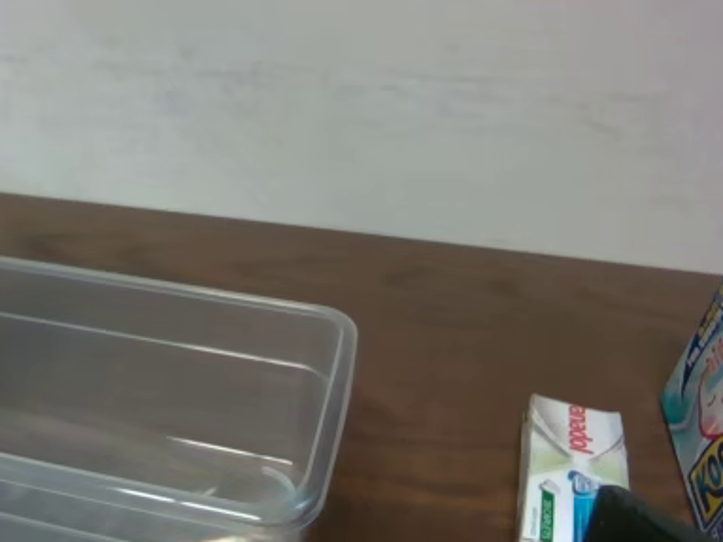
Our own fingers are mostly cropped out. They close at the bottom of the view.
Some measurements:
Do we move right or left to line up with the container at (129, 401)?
Left
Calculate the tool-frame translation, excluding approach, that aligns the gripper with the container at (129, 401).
9 centimetres left / 12 centimetres down
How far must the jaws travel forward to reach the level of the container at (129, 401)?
About 22 centimetres
